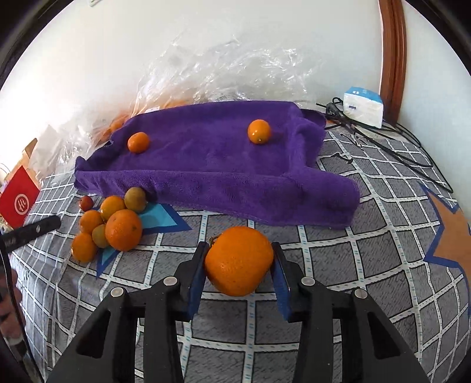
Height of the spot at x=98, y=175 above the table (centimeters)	3.7
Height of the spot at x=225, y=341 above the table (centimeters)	0.0
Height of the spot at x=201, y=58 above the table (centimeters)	12.4
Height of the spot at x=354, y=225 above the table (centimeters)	0.0
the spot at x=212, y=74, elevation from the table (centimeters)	7.7
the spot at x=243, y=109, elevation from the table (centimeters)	2.2
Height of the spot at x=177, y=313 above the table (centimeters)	5.6
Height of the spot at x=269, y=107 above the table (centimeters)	2.6
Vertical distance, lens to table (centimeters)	12.8
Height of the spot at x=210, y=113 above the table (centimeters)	1.9
